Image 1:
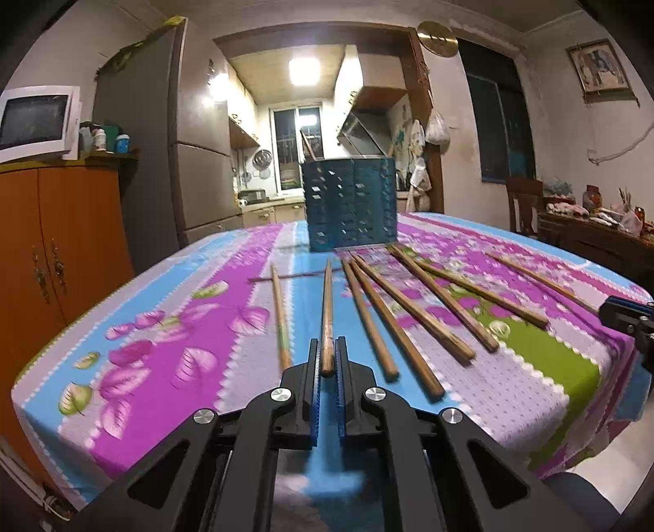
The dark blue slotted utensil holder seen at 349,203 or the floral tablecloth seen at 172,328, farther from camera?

the dark blue slotted utensil holder

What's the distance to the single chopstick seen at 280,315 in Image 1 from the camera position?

0.197 m

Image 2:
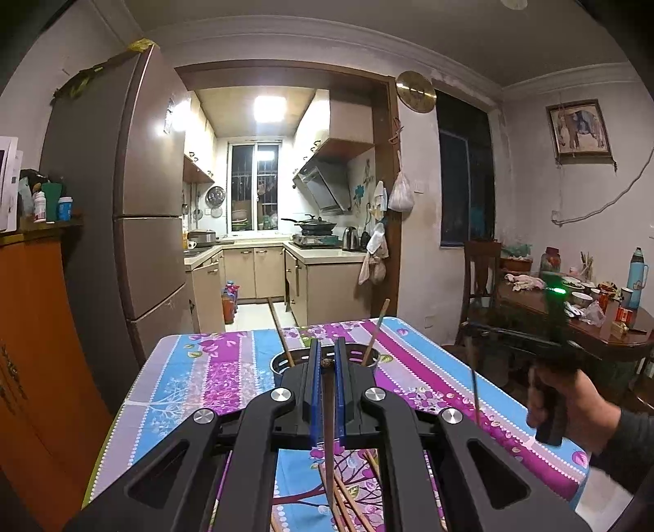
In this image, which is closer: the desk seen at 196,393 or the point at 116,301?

the desk seen at 196,393

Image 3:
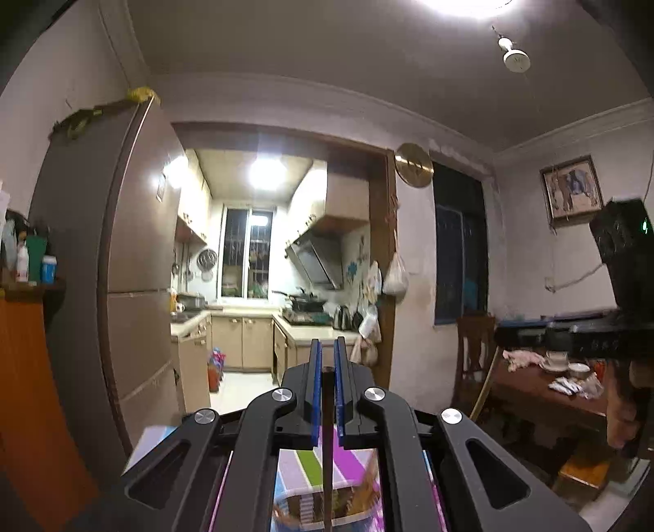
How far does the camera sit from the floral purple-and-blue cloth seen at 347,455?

0.532 m

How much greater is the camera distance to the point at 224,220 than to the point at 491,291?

1.348 m

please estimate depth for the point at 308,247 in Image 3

2.501 m

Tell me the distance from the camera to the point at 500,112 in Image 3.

1.305 m

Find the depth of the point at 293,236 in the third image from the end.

0.539 m

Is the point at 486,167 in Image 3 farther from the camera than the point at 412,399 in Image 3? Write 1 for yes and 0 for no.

1

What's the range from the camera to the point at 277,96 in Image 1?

2.817 m

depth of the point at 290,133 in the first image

3.320 m

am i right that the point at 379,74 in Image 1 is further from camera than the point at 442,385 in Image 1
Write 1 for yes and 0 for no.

1

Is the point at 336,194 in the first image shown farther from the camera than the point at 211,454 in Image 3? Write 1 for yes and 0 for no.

1

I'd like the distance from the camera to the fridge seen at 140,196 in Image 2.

0.687 m

